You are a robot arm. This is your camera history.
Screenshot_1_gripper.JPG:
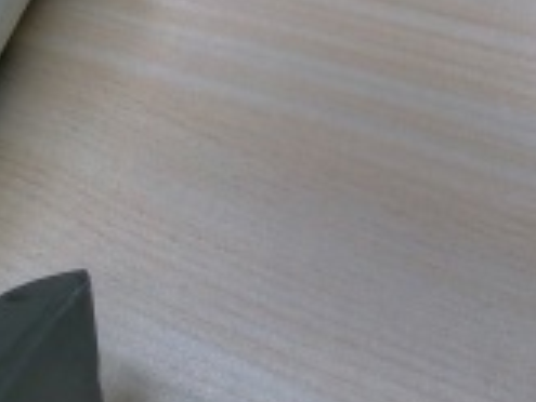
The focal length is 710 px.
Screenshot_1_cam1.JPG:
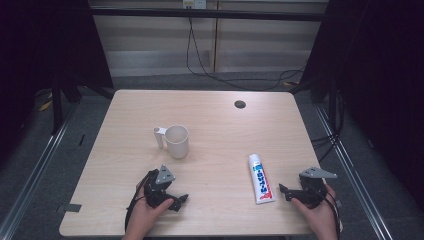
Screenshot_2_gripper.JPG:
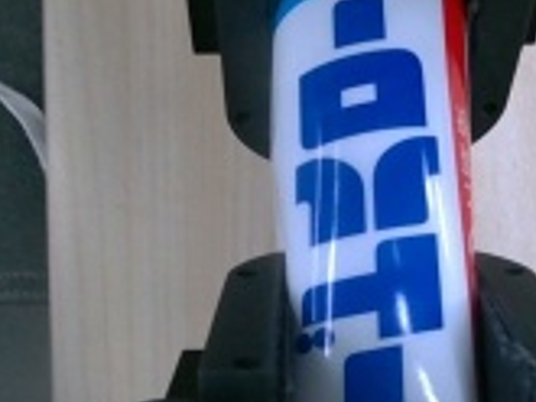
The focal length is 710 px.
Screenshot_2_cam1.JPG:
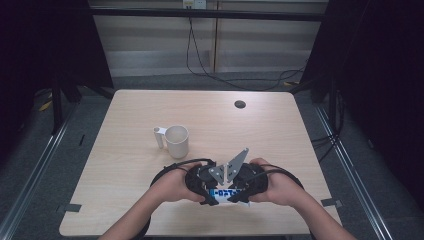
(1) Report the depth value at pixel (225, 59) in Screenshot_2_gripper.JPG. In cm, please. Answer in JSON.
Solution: {"value_cm": 10}
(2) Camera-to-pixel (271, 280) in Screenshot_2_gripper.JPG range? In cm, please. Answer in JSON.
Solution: {"value_cm": 9}
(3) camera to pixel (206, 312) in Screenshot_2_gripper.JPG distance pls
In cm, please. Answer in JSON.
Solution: {"value_cm": 18}
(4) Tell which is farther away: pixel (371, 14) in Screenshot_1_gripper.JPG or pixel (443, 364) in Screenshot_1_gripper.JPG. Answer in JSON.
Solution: {"value": "pixel (371, 14) in Screenshot_1_gripper.JPG"}
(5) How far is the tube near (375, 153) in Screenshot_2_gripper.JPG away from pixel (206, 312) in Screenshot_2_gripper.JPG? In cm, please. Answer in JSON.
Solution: {"value_cm": 11}
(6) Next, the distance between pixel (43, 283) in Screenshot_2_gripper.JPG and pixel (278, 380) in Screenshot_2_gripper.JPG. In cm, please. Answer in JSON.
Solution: {"value_cm": 20}
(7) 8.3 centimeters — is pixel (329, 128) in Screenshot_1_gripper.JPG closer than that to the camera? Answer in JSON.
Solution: {"value": false}
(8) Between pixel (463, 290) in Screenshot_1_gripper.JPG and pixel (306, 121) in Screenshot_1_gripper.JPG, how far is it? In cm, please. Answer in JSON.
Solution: {"value_cm": 4}
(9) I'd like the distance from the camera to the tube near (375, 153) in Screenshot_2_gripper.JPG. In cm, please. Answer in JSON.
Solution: {"value_cm": 8}
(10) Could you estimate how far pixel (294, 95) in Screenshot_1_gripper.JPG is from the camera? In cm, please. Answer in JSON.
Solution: {"value_cm": 14}
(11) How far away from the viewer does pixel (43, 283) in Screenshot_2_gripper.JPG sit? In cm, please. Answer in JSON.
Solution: {"value_cm": 25}
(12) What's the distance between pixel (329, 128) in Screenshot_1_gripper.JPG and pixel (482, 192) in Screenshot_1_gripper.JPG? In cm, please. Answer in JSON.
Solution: {"value_cm": 3}
